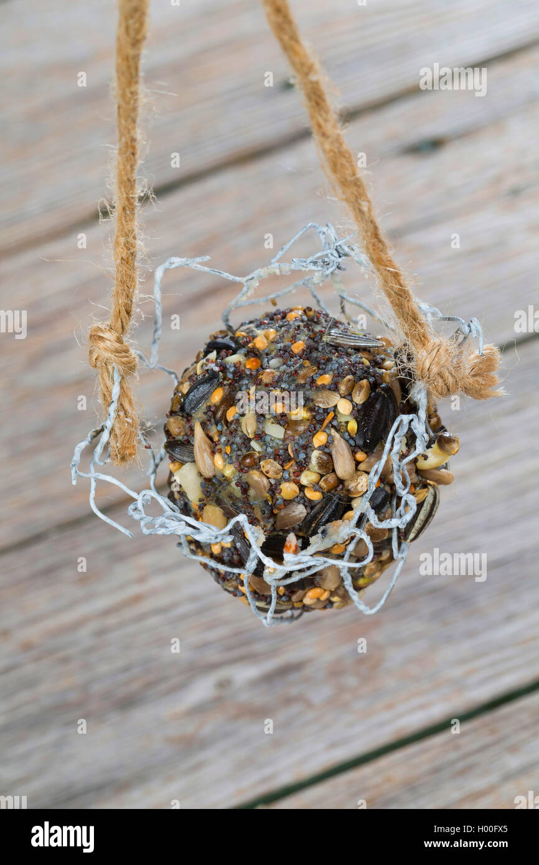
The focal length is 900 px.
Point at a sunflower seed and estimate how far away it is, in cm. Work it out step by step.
Location: (374, 420)
Edge pixels: (364, 450), (388, 386)
Size in the image = sqrt((388 - 364)**2 + (450 - 386)**2) = 68 px
Real size ~ 1.4 cm
Distance from the camera = focal length * real size / size in the image = 900 * 1.4 / 68 = 18.5 cm
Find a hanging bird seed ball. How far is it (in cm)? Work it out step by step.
Location: (297, 449)
Edge pixels: (273, 312), (323, 607)
Size in the image = sqrt((323 - 273)**2 + (607 - 312)**2) = 299 px
Real size ~ 6.4 cm
Distance from the camera = focal length * real size / size in the image = 900 * 6.4 / 299 = 19.3 cm
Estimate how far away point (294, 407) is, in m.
0.19
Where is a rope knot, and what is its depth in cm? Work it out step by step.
Location: (458, 369)
Edge pixels: (414, 360), (498, 378)
Size in the image = sqrt((498 - 414)**2 + (378 - 360)**2) = 86 px
Real size ~ 1.7 cm
Distance from the camera = focal length * real size / size in the image = 900 * 1.7 / 86 = 17.8 cm
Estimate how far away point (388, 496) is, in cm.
19.4
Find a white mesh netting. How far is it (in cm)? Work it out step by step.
Location: (254, 538)
Edge pixels: (254, 614), (320, 226)
Size in the image = sqrt((320 - 254)**2 + (614 - 226)**2) = 394 px
Real size ~ 8.5 cm
Distance from the camera = focal length * real size / size in the image = 900 * 8.5 / 394 = 19.4 cm
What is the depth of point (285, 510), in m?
0.19
